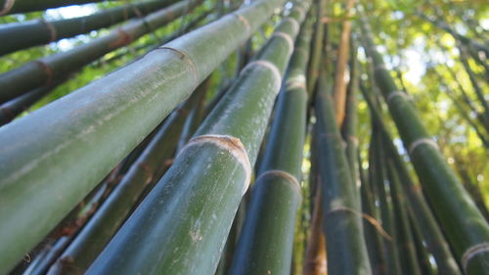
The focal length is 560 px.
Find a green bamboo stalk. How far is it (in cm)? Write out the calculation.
Location: (351, 117)
Edges: (351, 39), (357, 192)
Size in the image = sqrt((357 - 351)**2 + (192 - 39)**2) = 153 px
Actual size ~ 95.2 cm
Depth = focal length * actual size / size in the image = 560 * 95.2 / 153 = 348.4 cm
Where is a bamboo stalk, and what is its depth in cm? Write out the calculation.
Location: (278, 178)
Edges: (258, 272), (307, 2)
Size in the image = sqrt((307 - 258)**2 + (272 - 2)**2) = 274 px
Actual size ~ 105.0 cm
Depth = focal length * actual size / size in the image = 560 * 105.0 / 274 = 214.6 cm
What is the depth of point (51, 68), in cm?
279.8
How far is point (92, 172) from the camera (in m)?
1.424
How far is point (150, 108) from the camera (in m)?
1.618
